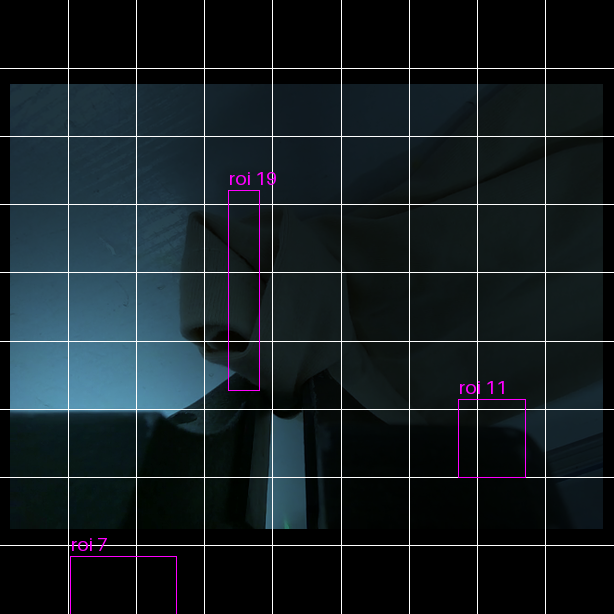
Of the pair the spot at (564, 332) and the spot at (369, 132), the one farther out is the spot at (564, 332).
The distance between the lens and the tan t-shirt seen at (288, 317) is eleven centimetres.
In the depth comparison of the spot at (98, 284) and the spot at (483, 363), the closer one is the spot at (98, 284).
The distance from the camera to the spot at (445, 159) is twelve centimetres.
